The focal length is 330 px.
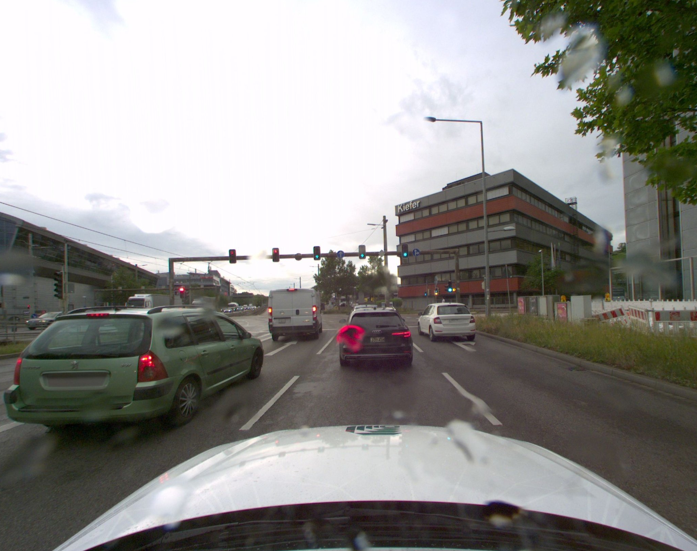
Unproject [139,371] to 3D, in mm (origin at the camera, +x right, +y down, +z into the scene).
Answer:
(-2302, 1055, 3734)

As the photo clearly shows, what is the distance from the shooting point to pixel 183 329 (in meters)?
4.43

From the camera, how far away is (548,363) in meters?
7.39

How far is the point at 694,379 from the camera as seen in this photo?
15.8ft

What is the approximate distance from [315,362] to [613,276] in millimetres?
22494

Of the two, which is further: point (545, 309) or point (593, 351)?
point (545, 309)

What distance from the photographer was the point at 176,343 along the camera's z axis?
3.97m

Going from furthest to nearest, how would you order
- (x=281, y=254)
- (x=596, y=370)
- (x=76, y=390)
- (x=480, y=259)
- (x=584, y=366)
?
(x=480, y=259) → (x=281, y=254) → (x=584, y=366) → (x=596, y=370) → (x=76, y=390)

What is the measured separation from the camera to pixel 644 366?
5920 millimetres

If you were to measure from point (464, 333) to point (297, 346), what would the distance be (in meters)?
6.11

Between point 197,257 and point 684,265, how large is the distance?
1267 inches

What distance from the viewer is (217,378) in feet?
16.8

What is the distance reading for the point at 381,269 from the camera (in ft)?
159

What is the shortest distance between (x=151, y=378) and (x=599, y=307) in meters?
17.6

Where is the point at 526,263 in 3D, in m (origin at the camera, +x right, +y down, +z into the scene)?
(25.71, -1.62, 46.31)

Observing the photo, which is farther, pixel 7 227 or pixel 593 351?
pixel 7 227

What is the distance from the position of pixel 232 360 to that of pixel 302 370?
7.13ft

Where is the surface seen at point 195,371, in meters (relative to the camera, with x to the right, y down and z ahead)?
(-2.01, 1.27, 4.42)

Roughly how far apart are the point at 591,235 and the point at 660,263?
68762mm

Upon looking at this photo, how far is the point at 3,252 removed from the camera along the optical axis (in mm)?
54219

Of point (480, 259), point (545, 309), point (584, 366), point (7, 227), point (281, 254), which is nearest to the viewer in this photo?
point (584, 366)

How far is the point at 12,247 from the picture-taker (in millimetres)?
54709

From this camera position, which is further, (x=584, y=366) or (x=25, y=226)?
(x=25, y=226)
